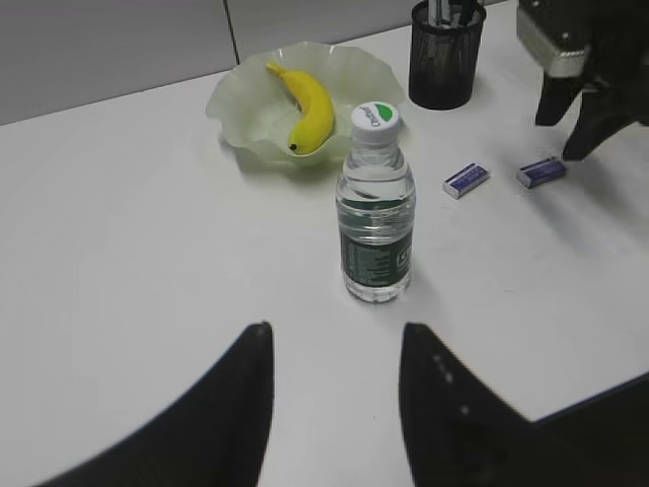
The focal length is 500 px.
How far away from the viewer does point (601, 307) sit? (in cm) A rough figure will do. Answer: Approx. 40 centimetres.
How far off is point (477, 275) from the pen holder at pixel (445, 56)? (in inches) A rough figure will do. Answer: Approx. 10 inches.
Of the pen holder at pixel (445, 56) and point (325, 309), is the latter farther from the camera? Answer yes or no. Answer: No.
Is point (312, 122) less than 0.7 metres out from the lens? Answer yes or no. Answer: Yes.
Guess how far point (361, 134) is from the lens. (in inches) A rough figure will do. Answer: Approx. 12 inches.
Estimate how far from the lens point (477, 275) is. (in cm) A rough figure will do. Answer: Approx. 43 centimetres.
